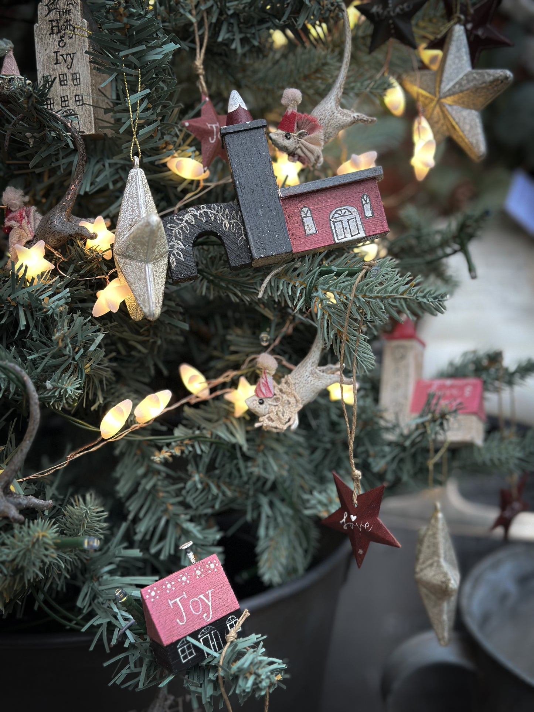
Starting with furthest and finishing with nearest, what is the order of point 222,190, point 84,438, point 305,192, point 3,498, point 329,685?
point 329,685 → point 84,438 → point 222,190 → point 305,192 → point 3,498

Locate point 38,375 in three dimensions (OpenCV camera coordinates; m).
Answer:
(-0.13, 0.01, 0.32)

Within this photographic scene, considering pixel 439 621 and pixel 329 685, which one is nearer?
pixel 439 621

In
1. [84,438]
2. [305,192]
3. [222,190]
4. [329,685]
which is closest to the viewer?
[305,192]

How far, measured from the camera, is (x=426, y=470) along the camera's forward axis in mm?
508

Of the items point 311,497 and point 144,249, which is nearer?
point 144,249

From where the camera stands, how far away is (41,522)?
0.28 meters

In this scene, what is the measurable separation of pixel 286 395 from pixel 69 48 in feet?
0.87

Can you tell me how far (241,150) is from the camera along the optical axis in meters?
0.33

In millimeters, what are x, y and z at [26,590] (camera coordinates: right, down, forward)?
(-138, 134, 319)

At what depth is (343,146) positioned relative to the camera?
1.74 ft

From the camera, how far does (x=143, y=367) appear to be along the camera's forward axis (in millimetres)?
439

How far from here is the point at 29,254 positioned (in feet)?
1.09

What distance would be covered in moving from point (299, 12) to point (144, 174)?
18 centimetres

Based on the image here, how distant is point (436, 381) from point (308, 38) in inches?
12.5

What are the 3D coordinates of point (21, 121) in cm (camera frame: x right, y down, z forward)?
(-15, -15, 35)

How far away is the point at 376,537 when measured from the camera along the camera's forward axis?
1.14ft

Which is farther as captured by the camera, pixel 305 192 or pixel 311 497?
pixel 311 497

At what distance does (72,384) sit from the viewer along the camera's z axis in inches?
12.5

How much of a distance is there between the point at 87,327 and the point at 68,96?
15 cm

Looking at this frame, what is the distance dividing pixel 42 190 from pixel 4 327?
0.13 m

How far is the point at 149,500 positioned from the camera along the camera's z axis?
0.42 m

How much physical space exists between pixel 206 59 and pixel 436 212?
698 millimetres
